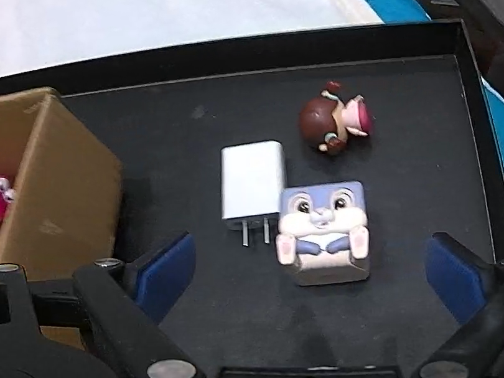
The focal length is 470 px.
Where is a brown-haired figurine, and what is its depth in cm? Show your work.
Position in the image: (328, 119)
Edge pixels: (311, 144), (361, 96)
Span in the image = sqrt((361 - 311)^2 + (144 - 96)^2) = 69 px
Real span ≈ 4.3 cm
Distance = focal length * real span / span in the image = 470 * 4.3 / 69 = 29.3 cm
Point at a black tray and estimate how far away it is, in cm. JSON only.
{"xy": [166, 108], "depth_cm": 33.8}
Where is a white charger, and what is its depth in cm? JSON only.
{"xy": [252, 169], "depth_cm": 27.4}
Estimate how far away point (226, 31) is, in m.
0.374
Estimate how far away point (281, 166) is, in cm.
27.6
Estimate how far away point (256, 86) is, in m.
0.337
